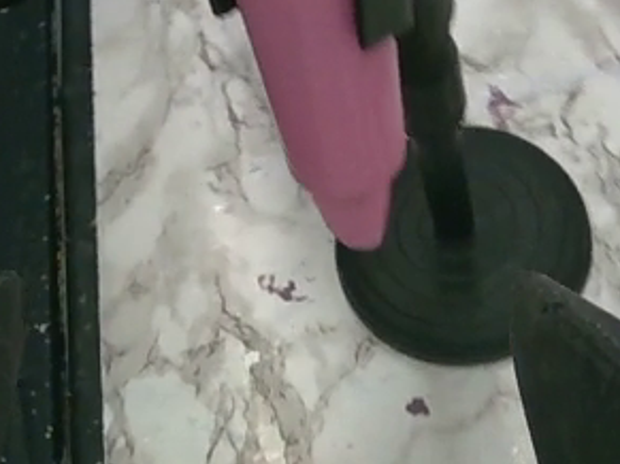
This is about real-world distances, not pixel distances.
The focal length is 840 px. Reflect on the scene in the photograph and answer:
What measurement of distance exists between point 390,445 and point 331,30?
220 millimetres

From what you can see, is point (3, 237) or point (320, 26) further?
point (3, 237)

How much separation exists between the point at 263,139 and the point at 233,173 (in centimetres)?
2.3

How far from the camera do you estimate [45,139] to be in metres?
0.460

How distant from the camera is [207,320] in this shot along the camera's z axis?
1.271ft

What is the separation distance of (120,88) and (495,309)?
24.4 centimetres

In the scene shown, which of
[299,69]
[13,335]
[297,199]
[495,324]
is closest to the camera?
[13,335]

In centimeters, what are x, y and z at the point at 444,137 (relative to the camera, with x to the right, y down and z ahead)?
(4.5, -3.2, 27.8)

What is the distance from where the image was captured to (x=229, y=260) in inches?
15.67

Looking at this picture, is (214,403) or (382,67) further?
(214,403)

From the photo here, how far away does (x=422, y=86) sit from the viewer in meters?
0.246

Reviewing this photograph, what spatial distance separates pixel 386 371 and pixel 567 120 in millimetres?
143

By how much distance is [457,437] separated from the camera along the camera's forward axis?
1.110ft

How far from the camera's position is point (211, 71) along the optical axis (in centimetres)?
45.0

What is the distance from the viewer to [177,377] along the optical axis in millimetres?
379

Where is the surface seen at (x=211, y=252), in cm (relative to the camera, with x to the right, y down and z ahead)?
(-4.7, 0.9, 40.2)

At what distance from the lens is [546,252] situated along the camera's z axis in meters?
0.346

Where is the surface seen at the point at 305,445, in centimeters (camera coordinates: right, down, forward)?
(-0.2, 8.9, 35.2)

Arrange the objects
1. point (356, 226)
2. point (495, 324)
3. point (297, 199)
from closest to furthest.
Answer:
point (356, 226) → point (495, 324) → point (297, 199)

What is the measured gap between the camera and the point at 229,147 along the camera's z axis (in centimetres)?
42.6

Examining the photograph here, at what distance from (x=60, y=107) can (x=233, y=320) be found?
0.175 meters

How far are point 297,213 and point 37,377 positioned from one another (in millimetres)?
146

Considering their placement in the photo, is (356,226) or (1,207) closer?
(356,226)
